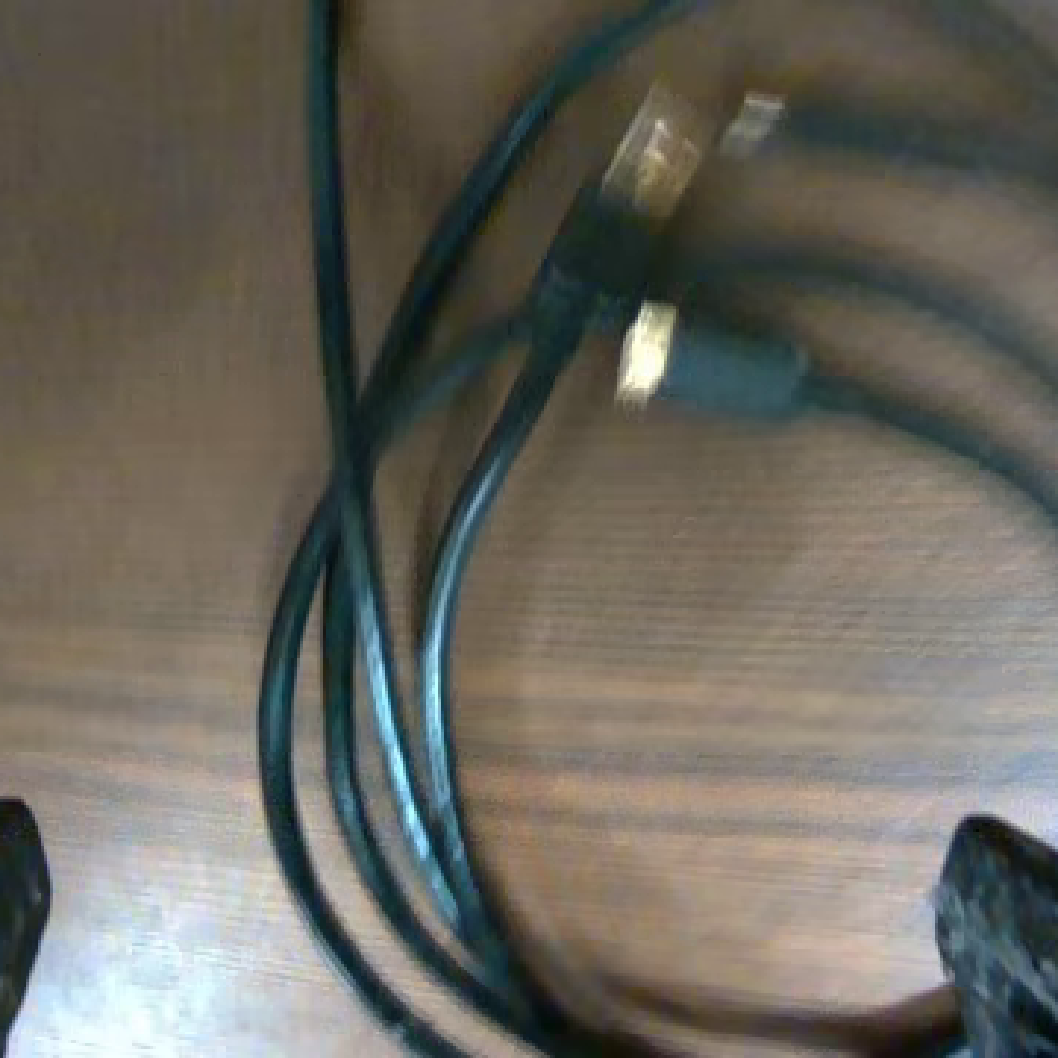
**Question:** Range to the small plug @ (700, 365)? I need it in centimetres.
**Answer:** 15.4

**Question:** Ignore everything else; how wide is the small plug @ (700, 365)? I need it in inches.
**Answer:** 0.5

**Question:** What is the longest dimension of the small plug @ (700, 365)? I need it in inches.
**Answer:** 1.2

